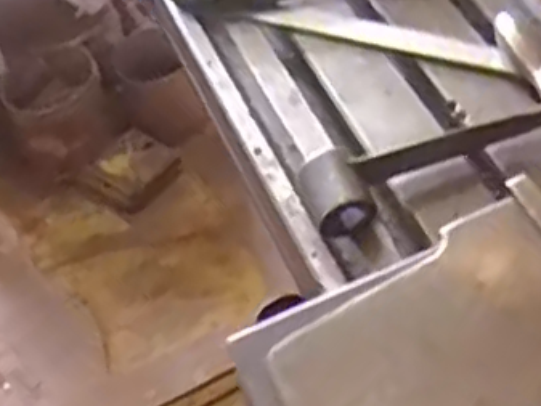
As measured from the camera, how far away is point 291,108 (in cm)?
59.5

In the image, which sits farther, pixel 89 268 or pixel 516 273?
pixel 89 268

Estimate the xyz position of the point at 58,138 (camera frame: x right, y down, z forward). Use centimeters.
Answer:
(-36.6, -11.2, 162.4)

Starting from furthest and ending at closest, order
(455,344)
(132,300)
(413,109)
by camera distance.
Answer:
(132,300) > (413,109) > (455,344)

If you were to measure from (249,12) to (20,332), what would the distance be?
3.315ft

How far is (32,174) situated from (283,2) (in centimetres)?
105.3

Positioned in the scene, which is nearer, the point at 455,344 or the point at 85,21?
the point at 455,344

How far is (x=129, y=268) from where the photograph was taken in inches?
62.69

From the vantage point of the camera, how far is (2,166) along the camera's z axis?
1630 millimetres

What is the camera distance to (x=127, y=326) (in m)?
1.53

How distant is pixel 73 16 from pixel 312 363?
56.28 inches

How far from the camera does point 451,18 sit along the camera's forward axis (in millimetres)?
642

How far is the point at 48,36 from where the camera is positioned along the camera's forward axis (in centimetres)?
163.0

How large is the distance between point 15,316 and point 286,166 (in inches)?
41.93

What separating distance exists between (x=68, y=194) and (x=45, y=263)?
128 mm

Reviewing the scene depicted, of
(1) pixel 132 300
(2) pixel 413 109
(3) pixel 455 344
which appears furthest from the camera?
(1) pixel 132 300

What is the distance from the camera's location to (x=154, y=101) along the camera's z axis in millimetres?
1649

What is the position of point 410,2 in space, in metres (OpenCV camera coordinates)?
(0.099, -0.142, 0.644)

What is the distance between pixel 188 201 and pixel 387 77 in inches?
41.66

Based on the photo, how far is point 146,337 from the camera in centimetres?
151.6

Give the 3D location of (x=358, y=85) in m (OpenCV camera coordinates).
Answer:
(0.059, -0.078, 0.608)

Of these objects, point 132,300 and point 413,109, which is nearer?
point 413,109

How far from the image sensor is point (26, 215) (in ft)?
5.25
